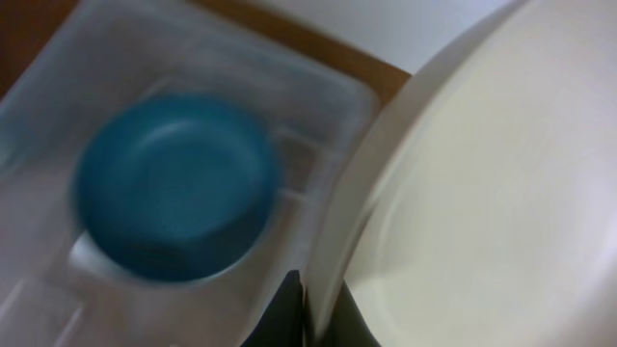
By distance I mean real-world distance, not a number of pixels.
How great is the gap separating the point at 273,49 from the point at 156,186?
9.89 inches

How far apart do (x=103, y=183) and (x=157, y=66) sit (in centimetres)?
18.6

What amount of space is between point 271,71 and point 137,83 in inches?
7.02

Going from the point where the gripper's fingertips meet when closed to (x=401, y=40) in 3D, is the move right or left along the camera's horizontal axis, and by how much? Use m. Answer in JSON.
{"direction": "right", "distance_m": 0.132}

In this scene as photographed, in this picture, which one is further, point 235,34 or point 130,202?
point 235,34

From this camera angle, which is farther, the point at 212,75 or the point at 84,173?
the point at 212,75

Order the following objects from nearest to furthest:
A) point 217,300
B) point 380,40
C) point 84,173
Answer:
point 84,173 < point 217,300 < point 380,40

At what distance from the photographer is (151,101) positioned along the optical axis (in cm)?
33.1

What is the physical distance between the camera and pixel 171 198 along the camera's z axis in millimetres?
347

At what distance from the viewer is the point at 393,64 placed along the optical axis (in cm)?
46.9

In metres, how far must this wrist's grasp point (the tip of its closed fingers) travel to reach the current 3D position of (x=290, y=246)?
0.285

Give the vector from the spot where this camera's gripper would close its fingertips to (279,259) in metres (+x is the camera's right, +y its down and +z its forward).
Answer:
(-0.031, 0.068, 0.273)

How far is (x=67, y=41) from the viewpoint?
41.3 centimetres

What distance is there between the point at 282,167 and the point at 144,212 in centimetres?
16.6

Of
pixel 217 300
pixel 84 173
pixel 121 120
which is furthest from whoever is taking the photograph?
pixel 217 300

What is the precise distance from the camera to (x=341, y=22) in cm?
44.8

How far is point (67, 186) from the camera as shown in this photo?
36.1 centimetres

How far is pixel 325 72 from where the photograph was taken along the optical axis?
0.454m

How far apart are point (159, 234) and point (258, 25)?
1.063ft

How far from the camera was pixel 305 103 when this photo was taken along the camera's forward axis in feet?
1.421

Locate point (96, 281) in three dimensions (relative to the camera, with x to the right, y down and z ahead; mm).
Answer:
(-227, 119, 336)

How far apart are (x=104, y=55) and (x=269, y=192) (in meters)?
0.298

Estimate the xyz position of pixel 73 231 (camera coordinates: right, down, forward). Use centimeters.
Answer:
(-26.0, 6.7, 34.8)

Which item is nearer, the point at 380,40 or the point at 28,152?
the point at 28,152

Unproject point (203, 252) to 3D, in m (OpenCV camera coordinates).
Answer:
(-0.106, 0.083, 0.324)

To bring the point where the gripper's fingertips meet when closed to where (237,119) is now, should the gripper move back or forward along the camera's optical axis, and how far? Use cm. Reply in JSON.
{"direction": "forward", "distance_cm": 26.0}

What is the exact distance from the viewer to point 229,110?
1.158 ft
